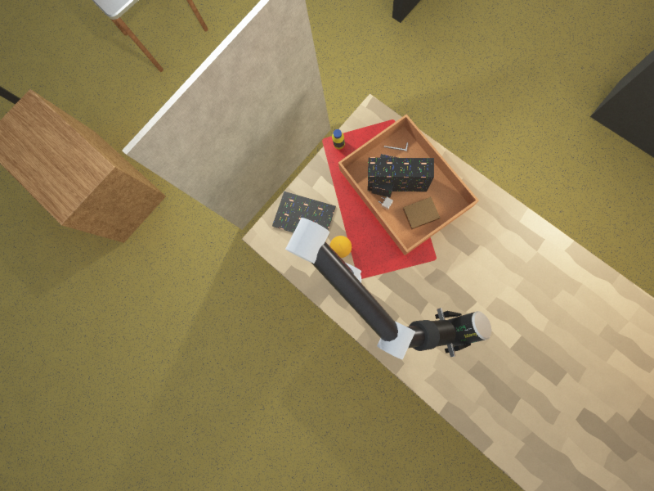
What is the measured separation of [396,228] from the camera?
1.351 m

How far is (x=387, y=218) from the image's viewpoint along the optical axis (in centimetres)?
136.1

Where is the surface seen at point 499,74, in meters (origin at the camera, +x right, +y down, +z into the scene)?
(0.968, -0.959, 2.115)

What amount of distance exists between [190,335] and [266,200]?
84.6cm

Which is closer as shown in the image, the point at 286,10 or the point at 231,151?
the point at 286,10

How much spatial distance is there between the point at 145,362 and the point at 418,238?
1627 millimetres

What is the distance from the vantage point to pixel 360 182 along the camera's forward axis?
1.394 metres

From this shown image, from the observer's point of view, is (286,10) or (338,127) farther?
(338,127)

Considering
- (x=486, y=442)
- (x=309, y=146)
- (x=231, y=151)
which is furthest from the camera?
(x=309, y=146)

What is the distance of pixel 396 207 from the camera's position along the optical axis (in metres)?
1.364

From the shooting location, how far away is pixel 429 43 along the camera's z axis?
7.190 ft

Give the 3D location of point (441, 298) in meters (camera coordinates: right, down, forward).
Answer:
(0.394, 0.182, 1.297)

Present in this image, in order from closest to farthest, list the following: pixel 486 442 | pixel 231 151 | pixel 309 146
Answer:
1. pixel 486 442
2. pixel 231 151
3. pixel 309 146

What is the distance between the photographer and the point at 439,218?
1320 mm

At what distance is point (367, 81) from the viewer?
2192 millimetres

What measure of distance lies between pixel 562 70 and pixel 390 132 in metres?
1.393

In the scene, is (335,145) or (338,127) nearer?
(335,145)

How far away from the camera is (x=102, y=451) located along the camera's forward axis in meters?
1.986

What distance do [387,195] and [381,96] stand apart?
3.481 ft

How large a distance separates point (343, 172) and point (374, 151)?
150mm

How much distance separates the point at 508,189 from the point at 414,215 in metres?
0.959

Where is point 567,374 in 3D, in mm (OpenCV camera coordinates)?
(779, 416, 1215)

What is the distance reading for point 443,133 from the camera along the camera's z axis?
2.090 m
